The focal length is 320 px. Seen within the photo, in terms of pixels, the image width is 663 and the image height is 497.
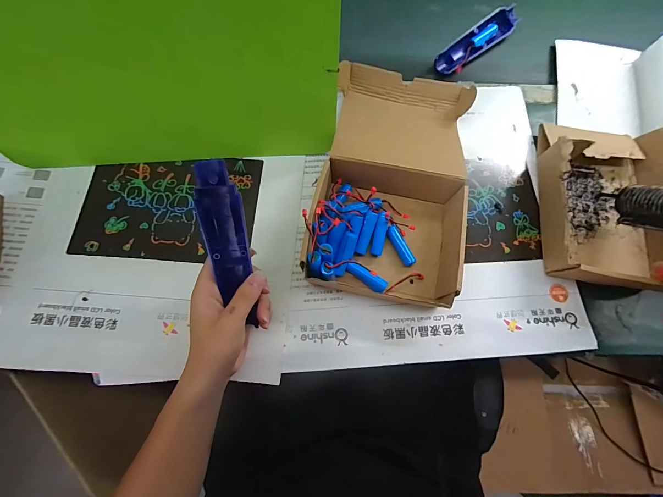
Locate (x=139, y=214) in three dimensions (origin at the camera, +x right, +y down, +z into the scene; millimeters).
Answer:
(-231, -41, 383)

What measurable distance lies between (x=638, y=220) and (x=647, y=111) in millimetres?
211

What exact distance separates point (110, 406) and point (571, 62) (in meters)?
1.032

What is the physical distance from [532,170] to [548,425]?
586 mm

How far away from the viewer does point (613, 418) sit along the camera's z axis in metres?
0.710

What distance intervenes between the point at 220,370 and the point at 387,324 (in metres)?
0.180

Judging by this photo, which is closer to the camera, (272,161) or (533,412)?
(272,161)

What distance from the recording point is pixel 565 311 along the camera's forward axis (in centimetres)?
37.3

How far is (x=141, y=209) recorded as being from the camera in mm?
384

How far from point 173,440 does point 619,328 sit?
0.500 metres

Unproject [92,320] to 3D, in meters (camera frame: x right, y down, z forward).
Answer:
(-0.258, 0.077, 0.343)

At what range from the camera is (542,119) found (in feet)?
1.479

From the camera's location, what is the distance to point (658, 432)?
26.47 inches

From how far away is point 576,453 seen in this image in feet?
2.206

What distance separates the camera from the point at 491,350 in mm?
356

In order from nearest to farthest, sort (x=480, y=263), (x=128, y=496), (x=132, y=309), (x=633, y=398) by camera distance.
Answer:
(x=128, y=496) → (x=132, y=309) → (x=480, y=263) → (x=633, y=398)

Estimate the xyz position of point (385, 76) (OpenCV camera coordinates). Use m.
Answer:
(0.074, -0.236, 0.437)

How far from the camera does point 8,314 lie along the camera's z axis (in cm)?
34.0

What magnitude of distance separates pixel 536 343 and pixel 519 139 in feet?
0.897

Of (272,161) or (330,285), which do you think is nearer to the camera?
(330,285)

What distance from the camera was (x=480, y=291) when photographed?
0.378 metres

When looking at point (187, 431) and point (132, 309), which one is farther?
point (132, 309)

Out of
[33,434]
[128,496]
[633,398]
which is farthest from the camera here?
[633,398]
